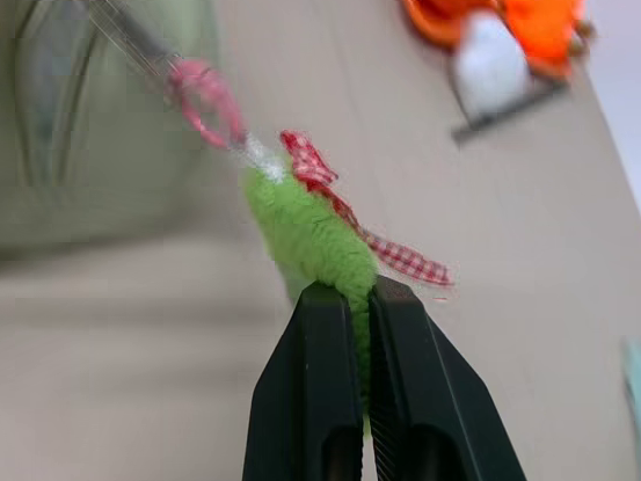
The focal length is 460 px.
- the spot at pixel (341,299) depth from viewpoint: 8.1 centimetres.
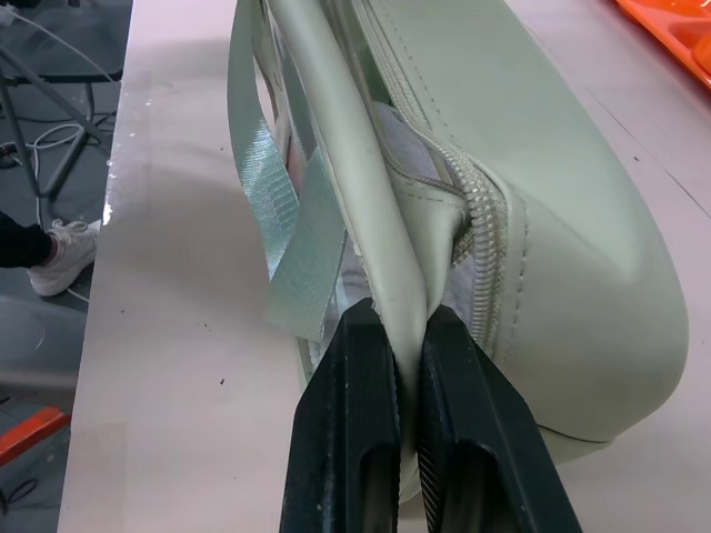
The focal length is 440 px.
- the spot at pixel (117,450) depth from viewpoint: 20.3 centimetres.
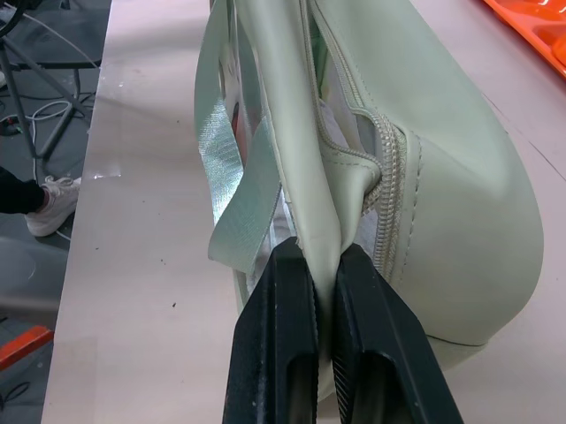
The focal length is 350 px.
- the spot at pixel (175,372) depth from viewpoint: 20.0 centimetres.
